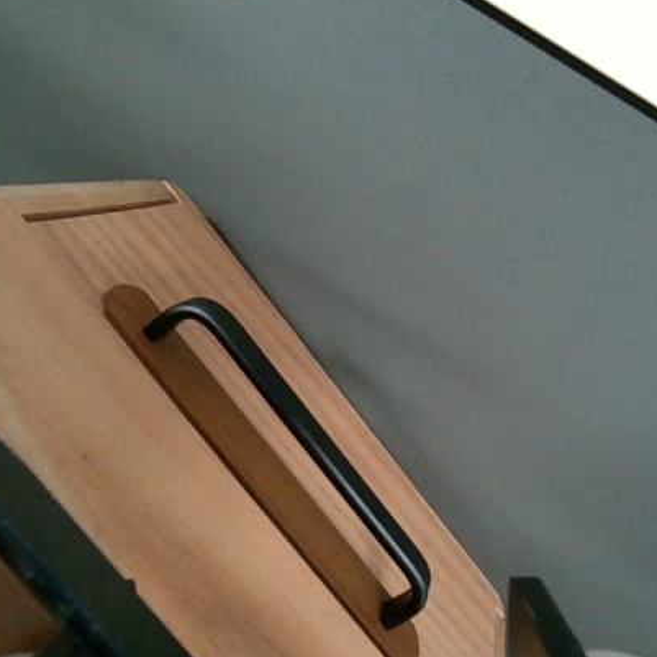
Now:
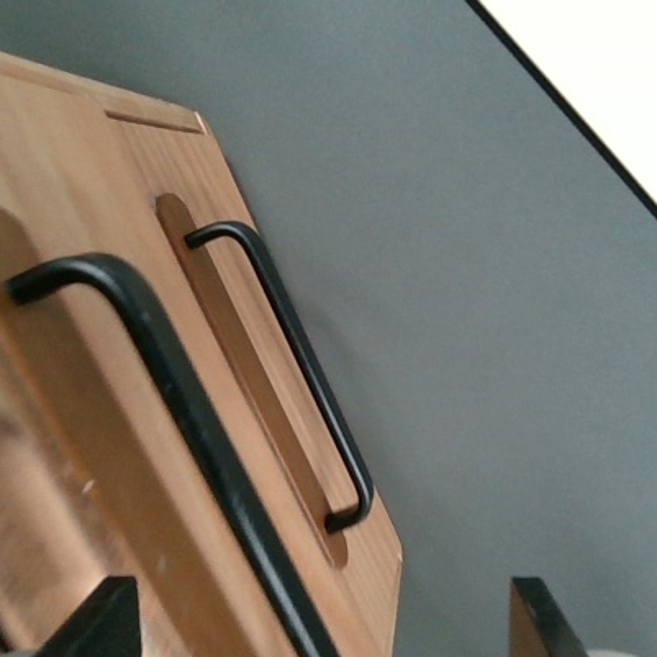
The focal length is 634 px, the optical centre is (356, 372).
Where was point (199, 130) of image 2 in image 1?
[168, 199]
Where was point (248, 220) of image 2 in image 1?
[243, 280]
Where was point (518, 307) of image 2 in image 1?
[569, 304]
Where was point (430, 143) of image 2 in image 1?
[420, 144]
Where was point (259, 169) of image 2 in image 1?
[245, 222]
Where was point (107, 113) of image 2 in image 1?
[26, 217]
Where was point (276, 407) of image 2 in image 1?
[293, 495]
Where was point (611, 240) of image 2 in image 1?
out of view
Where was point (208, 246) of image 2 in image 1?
[179, 332]
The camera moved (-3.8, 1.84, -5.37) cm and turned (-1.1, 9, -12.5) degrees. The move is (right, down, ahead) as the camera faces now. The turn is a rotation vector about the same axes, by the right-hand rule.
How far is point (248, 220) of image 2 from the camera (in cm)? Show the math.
Match in image 1: (243, 280)
Lens distortion: small
With the camera's turn undone = (243, 280) rotated by (1.1, -9, 12.5) degrees = (162, 229)
Disparity in x = 162 - 248 = -86 px
Pixels from centre = 162 - 356 = -194 px
Depth = (focal length · move right - pixels from centre · move ahead) / disparity = (634 · (-3.8) - (-194) · (-5.37)) / (-86) = (-2409.2 - 1041.78) / (-86) = -3450.98 / (-86) = 40.1 cm
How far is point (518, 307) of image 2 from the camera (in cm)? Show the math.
Match in image 1: (569, 304)
Lens distortion: small
With the camera's turn undone = (569, 304) rotated by (1.1, -9, 12.5) degrees = (474, 330)
Disparity in x = 474 - 518 = -44 px
Pixels from centre = 474 - 356 = 118 px
Depth = (focal length · move right - pixels from centre · move ahead) / disparity = (634 · (-3.8) - 118 · (-5.37)) / (-44) = (-2409.2 - (-633.66)) / (-44) = -1775.54 / (-44) = 40.4 cm
